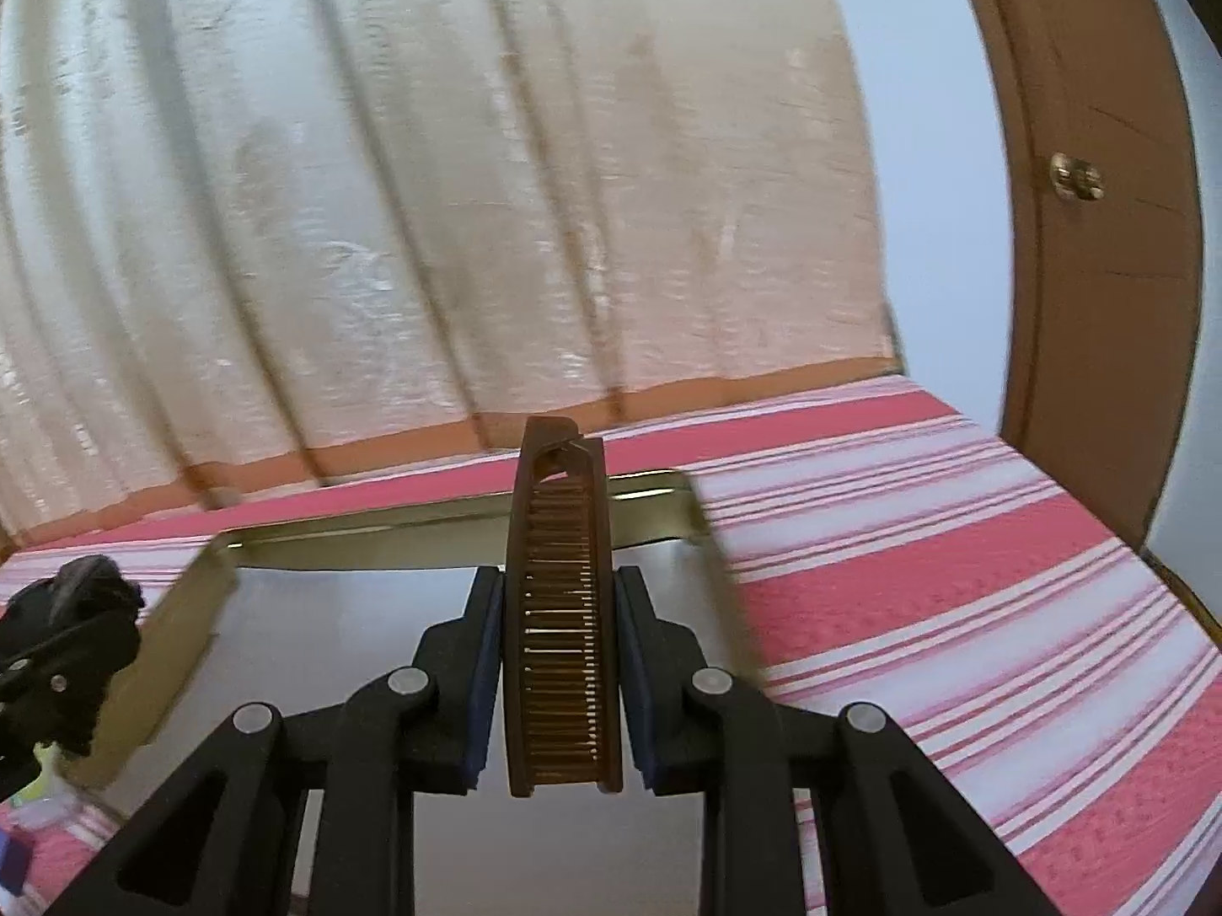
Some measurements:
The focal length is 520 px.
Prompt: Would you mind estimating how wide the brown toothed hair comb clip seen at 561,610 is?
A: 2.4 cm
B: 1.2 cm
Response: A

